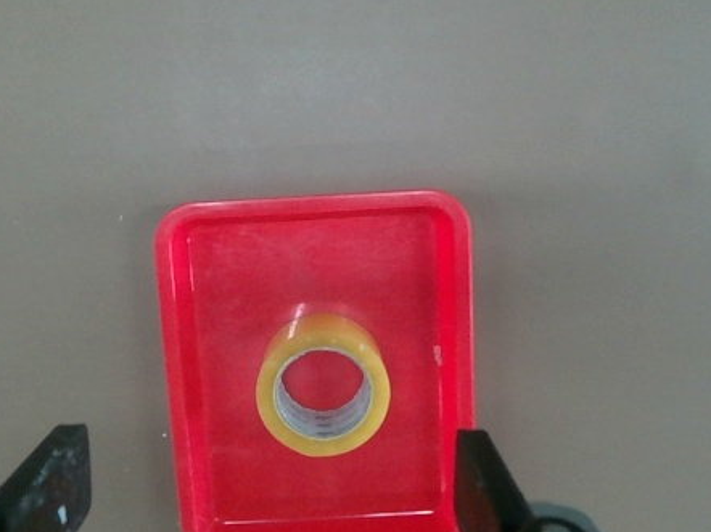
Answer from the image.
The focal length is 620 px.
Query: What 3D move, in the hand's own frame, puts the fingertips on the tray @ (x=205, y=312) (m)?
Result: left: 0.09 meters, down: 0.07 meters, forward: 0.39 meters
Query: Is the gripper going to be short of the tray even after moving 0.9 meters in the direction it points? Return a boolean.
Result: false
